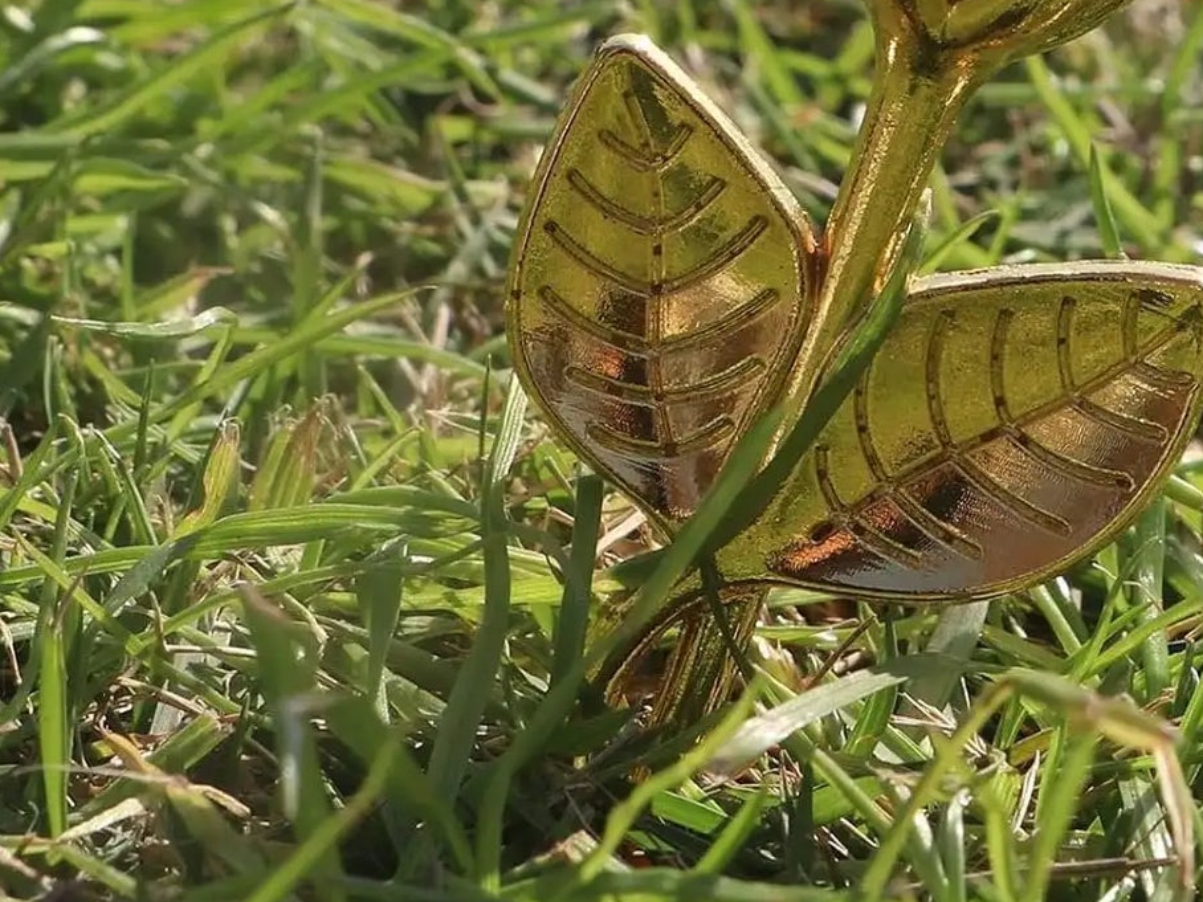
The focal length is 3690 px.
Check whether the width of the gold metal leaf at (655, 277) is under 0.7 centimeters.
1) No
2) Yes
1
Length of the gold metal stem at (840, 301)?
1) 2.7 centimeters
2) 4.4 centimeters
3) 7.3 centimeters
2
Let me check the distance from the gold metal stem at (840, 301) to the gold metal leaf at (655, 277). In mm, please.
11 millimeters
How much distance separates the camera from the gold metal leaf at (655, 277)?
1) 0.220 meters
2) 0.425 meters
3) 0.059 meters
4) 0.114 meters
1
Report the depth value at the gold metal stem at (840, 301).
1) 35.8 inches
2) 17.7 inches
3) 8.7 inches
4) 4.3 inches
3
